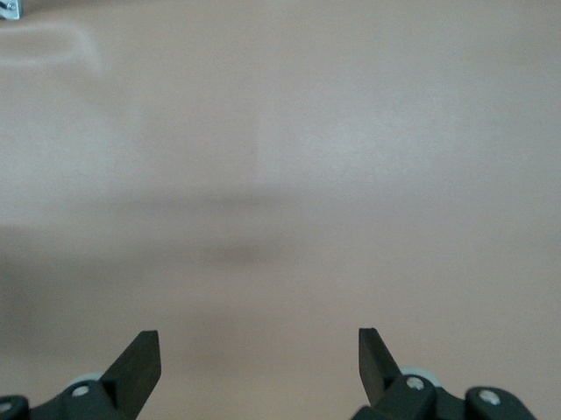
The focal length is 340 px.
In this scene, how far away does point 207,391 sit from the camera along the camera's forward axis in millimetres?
660

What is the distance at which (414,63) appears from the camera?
56.4 centimetres

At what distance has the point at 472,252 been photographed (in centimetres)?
59.5

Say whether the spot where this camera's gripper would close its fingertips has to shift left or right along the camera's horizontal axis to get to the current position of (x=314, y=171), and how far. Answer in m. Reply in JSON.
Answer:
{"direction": "right", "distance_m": 0.066}

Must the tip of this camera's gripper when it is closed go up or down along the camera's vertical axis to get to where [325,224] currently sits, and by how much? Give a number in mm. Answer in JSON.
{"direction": "up", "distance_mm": 36}

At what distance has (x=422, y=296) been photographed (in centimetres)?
61.0

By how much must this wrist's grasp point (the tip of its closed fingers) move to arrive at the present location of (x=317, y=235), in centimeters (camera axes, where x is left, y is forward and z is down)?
(-7.4, 44.6, -1.6)

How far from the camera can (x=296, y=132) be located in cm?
59.1

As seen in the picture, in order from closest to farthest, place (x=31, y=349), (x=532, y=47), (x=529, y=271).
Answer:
(x=532, y=47) → (x=529, y=271) → (x=31, y=349)

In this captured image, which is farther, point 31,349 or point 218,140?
point 31,349

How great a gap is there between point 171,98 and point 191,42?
102 mm

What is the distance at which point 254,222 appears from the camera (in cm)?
61.4

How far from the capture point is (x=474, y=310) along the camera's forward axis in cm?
60.6

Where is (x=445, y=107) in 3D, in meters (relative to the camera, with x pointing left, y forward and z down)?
(-0.275, 0.569, -0.176)

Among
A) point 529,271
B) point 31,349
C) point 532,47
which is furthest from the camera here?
point 31,349

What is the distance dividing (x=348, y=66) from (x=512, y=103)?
0.281 meters

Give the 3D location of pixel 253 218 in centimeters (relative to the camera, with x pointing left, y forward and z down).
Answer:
(5.2, 61.4, 1.3)

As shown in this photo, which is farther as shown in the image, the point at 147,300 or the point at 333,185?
the point at 147,300

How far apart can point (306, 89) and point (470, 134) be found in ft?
0.947

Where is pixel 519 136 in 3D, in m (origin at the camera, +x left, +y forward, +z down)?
(-0.399, 0.566, -0.127)

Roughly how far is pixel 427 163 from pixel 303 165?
213 millimetres

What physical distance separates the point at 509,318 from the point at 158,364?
65.9 centimetres

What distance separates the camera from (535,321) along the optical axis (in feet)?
1.972

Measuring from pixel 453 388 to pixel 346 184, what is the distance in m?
0.433

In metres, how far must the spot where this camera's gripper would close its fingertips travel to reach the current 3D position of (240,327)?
0.507

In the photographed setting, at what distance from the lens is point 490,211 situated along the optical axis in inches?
23.00

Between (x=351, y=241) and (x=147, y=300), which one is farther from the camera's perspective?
(x=147, y=300)
